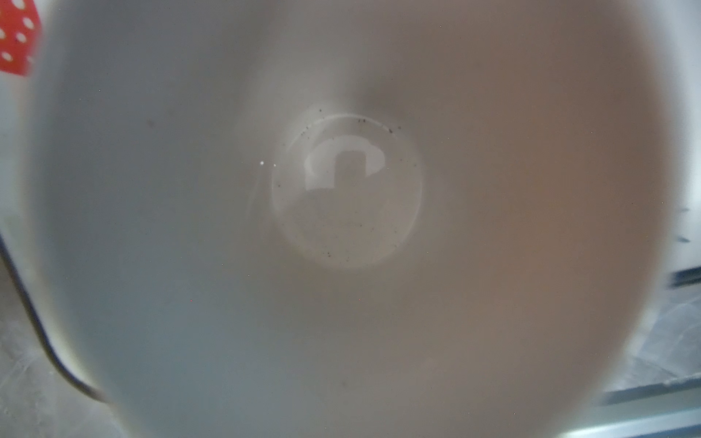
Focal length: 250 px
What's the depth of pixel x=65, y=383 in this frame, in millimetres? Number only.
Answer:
155
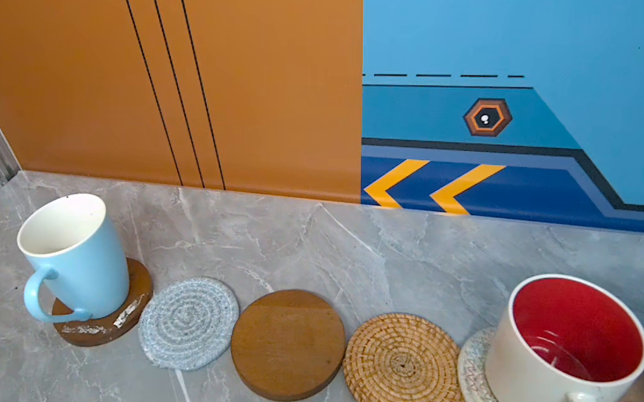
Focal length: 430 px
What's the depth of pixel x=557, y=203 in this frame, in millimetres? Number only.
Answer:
538
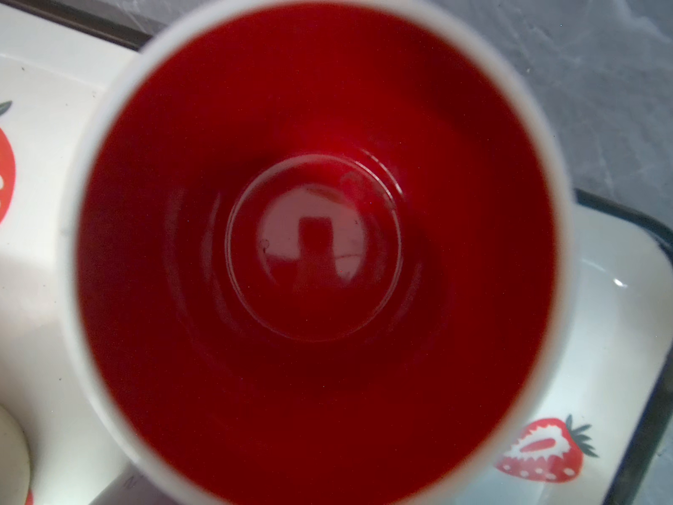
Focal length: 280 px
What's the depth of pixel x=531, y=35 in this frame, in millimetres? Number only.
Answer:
131
